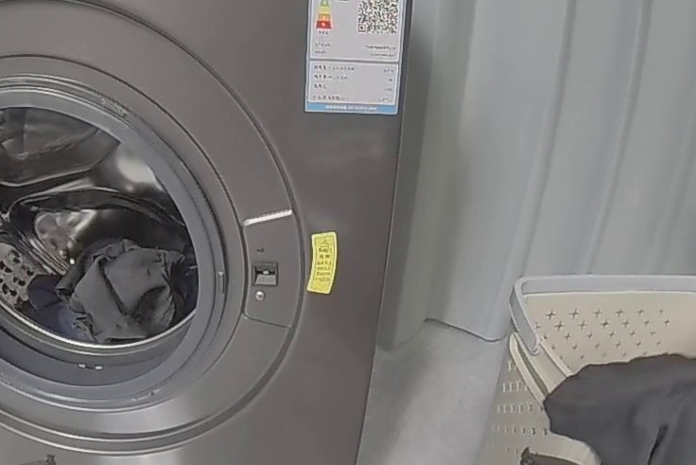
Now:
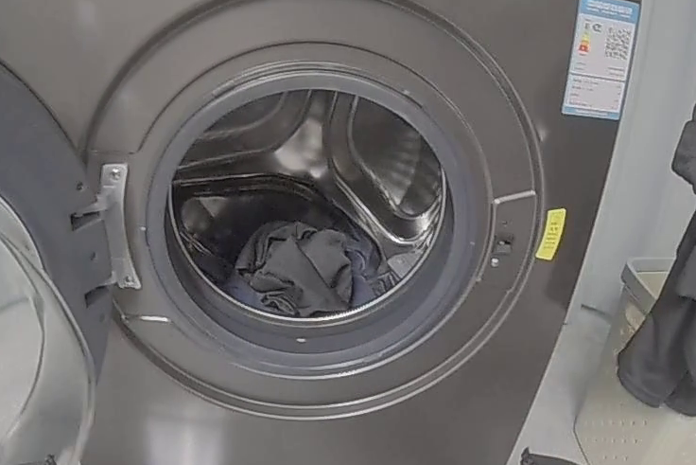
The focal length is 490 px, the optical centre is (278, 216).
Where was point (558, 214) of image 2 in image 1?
[326, 238]
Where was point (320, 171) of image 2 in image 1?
[158, 184]
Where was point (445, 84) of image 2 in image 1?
[153, 89]
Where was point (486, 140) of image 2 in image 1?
[216, 151]
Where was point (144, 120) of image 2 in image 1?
out of view
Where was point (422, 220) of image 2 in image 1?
hidden
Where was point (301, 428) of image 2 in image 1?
[97, 460]
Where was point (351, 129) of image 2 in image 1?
hidden
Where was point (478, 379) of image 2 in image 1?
[275, 424]
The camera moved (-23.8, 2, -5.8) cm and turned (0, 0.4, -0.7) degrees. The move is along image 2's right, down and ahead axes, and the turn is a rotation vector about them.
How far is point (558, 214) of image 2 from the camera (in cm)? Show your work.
Same point in image 1: (326, 238)
Lens distortion: too large to triangulate
Estimated depth ≈ 44.1 cm
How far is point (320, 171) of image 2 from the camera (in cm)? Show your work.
Same point in image 1: (158, 184)
Lens distortion: small
Corrected for the turn = (158, 184) rotated by (0, -0.4, 0.7) degrees = (155, 182)
Parallax in x = 155 - 320 = -165 px
Pixels from centre = 155 - 278 = -123 px
Depth = (focal length · move right - pixels from centre · move ahead) / parallax = (490 · (-23.8) - (-123) · (-5.8)) / (-165) = (-11662 - 713.4) / (-165) = -12375.4 / (-165) = 75.0 cm
